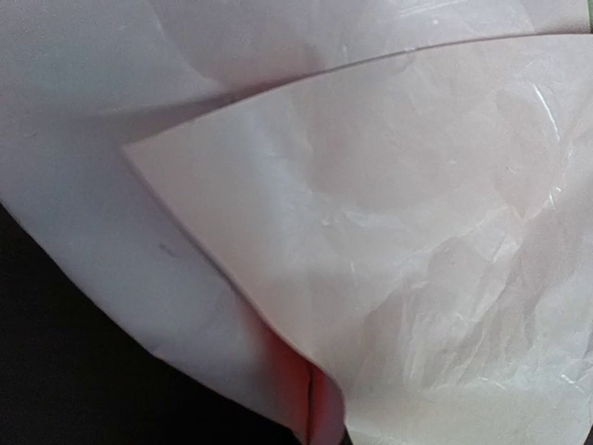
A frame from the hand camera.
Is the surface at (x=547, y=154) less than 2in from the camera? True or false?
false

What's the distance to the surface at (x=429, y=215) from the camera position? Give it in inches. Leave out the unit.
3.6

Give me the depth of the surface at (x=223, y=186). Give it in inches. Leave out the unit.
3.3

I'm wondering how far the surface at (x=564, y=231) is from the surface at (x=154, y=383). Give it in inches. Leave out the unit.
6.0

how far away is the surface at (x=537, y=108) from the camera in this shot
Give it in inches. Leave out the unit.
3.1

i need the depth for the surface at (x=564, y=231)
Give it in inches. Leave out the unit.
3.4

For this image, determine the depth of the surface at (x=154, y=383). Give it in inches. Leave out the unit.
3.3

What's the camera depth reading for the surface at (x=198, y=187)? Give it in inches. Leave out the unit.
3.2

